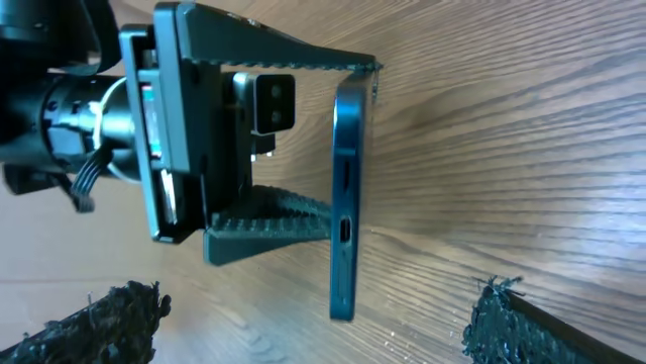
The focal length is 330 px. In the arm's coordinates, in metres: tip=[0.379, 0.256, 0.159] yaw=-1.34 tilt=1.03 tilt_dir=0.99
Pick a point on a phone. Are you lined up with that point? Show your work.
Phone: pixel (353, 102)
Going straight down, the gripper lands at: (339, 299)
Error right in the picture ≈ 0.026 m
Error up in the picture ≈ 0.048 m
Picture right, in the arm's axes = (cos(yaw), sin(yaw)) = (cos(-1.34), sin(-1.34)) = (0.229, -0.973)
Picture up, in the arm's axes = (-sin(yaw), cos(yaw)) = (0.973, 0.229)
Move = error right * picture right + error up * picture up = 0.026 * (0.229, -0.973) + 0.048 * (0.973, 0.229) = (0.053, -0.014) m
Target = tip + move = (0.379, 0.256) + (0.053, -0.014) = (0.432, 0.242) m
Length of the move = sqrt(0.053^2 + (-0.014)^2) = 0.055 m
Lined up (within 0.02 m)? 0.055 >= 0.02, so no
